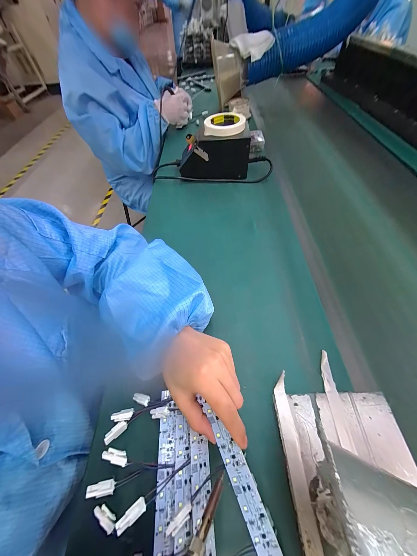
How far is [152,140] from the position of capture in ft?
2.348

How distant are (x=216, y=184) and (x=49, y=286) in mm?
462

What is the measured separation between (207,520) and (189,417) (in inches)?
2.89

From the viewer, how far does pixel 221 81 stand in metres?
0.697

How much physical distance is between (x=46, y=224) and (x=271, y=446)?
1.361 ft

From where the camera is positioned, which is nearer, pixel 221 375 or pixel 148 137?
pixel 221 375

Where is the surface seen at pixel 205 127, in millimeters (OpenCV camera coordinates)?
(-7, -377, 469)

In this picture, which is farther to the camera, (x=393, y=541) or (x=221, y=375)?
(x=221, y=375)

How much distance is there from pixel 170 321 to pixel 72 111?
851mm

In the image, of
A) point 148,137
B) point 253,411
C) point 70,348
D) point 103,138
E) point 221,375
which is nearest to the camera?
point 221,375

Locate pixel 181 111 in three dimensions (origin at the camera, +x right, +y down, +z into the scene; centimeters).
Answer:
(-9.9, -62.1, 69.9)

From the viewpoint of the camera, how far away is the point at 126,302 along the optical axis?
0.265 metres

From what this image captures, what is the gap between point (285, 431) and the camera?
0.753 ft

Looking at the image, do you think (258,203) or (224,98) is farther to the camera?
(224,98)

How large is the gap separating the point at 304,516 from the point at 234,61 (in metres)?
1.133

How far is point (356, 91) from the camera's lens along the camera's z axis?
2.769 feet

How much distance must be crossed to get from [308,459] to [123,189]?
1073 mm

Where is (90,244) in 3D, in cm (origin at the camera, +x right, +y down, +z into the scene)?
(-17.5, -5.1, 27.9)

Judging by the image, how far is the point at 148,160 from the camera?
2.323ft

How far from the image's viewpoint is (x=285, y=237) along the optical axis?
417 millimetres

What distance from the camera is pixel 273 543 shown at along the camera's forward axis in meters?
0.170

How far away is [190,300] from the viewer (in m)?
0.229

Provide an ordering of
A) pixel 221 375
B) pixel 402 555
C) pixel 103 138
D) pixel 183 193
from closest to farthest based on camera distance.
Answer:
pixel 402 555 → pixel 221 375 → pixel 183 193 → pixel 103 138
